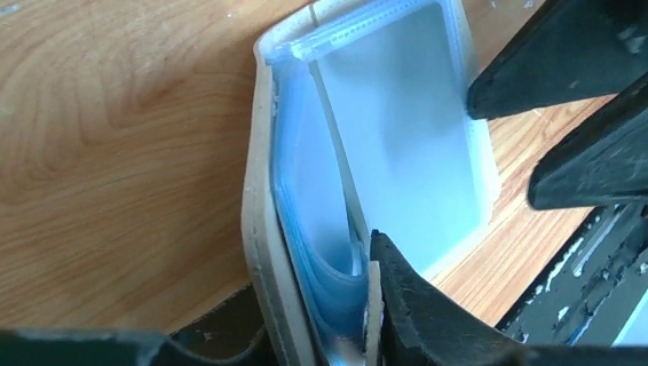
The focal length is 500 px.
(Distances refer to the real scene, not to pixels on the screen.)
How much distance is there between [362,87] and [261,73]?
34mm

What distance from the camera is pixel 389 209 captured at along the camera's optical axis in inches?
6.35

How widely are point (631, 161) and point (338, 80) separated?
0.08 metres

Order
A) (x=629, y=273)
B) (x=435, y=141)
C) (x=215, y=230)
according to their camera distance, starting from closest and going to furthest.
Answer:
1. (x=215, y=230)
2. (x=435, y=141)
3. (x=629, y=273)

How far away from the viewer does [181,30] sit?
118mm

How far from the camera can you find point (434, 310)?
88 millimetres

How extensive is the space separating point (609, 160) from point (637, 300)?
307 mm

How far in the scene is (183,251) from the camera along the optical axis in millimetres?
129

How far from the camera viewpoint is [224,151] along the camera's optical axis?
131mm

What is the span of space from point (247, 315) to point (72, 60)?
0.214 ft

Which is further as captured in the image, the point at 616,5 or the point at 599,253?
the point at 599,253

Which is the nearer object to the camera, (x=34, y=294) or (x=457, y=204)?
(x=34, y=294)

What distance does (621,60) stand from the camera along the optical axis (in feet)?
0.53

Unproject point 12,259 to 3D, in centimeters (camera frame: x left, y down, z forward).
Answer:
(6.5, 1.6, 10.5)

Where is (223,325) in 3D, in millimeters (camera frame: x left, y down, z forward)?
(16, 23, 80)

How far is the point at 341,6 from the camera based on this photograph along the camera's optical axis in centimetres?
14.3

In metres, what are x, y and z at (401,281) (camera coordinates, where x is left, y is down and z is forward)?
(-0.016, 0.021, 0.103)

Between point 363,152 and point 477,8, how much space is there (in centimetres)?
8.1

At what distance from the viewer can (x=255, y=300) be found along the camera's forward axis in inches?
3.70

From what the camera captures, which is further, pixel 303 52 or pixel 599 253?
pixel 599 253

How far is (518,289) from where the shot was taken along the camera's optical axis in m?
0.25

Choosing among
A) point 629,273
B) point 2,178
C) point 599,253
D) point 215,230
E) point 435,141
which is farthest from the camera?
point 629,273

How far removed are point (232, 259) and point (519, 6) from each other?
155 millimetres
